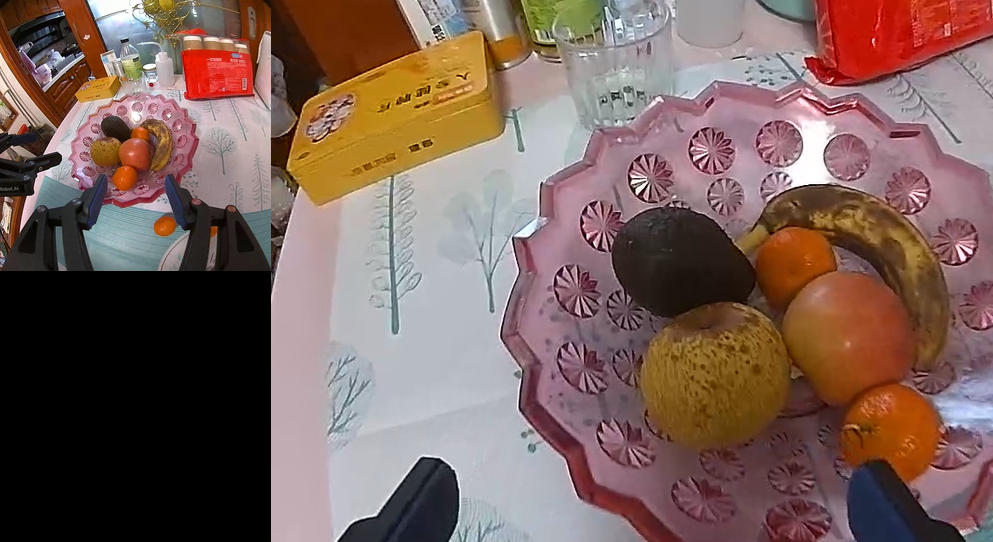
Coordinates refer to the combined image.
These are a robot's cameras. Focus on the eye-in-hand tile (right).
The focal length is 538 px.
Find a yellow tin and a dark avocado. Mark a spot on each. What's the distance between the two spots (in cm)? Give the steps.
Yellow tin: pixel (402, 119), depth ≈ 35.8 cm
Dark avocado: pixel (681, 262), depth ≈ 25.7 cm
Offset in the image plane ≈ 23.9 cm
Depth offset = 35.8 − 25.7 = 10.1 cm
Total distance = √(offset in the image plane² + depth offset²) = √(23.9² + 10.1²) = 25.9 cm
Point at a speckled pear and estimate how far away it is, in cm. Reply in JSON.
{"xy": [715, 376], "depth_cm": 21.9}
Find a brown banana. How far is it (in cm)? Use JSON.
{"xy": [877, 245], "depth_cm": 27.4}
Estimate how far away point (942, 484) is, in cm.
20.3
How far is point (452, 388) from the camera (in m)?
0.304
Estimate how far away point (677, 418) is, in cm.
22.7
